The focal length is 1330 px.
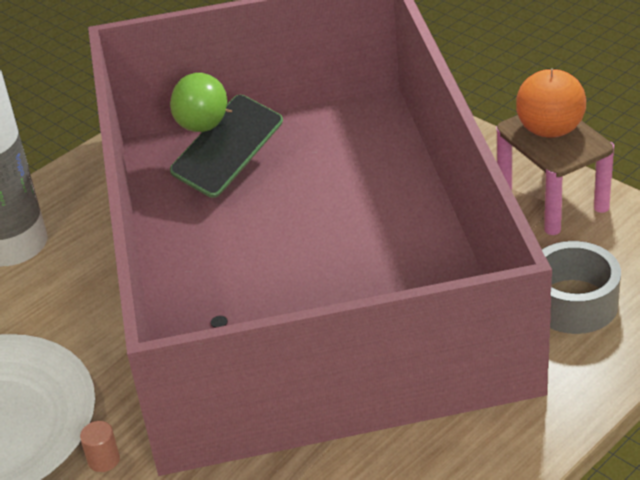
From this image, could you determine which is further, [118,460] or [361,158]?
[361,158]

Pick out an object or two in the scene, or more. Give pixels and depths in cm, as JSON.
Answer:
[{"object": "phone", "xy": [226, 146], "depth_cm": 163.8}]

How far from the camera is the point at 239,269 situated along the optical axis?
153.4cm

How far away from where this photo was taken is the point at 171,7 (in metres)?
3.426

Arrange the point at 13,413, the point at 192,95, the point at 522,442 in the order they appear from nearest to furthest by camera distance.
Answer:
the point at 522,442 < the point at 13,413 < the point at 192,95

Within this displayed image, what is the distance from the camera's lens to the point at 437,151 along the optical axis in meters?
1.614

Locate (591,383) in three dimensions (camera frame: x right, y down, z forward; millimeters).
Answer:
(277, 147, 1355)

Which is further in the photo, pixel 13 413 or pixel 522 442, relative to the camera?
pixel 13 413

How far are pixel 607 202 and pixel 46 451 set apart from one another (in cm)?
69.8

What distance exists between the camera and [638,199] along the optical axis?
1.574 meters

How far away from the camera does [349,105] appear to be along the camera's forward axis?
5.814 ft

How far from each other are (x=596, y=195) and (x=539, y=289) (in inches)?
13.19

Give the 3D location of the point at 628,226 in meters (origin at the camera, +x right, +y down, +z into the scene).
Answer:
(0.358, -0.016, 1.538)

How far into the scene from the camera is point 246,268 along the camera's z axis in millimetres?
1535

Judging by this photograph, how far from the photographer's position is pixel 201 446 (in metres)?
1.295

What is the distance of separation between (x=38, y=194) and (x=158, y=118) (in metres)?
0.188

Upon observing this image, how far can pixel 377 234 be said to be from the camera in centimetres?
156.1

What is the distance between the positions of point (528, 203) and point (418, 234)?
14.2 cm
